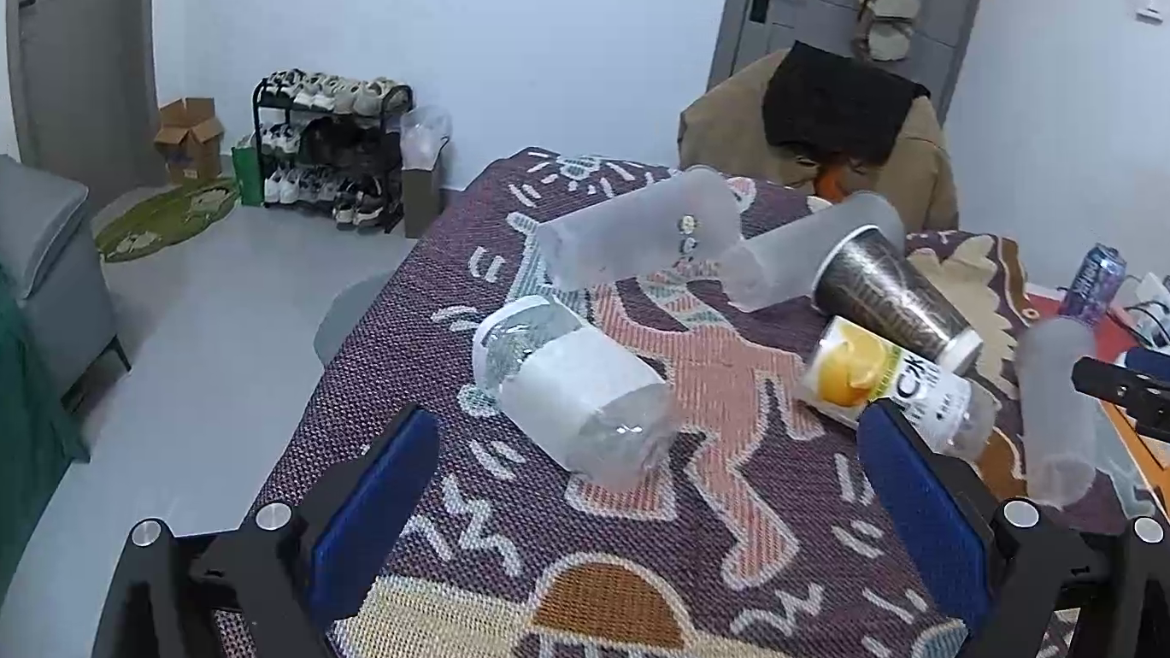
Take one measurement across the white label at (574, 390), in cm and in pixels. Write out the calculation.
Actual size ~ 6.7 cm
Endpoints: (532, 439), (617, 343)
Apparent size = sqrt((617 - 532)**2 + (439 - 343)**2) = 128 px
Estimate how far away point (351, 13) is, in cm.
156.6
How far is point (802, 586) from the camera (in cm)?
22.3
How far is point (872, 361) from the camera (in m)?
0.299
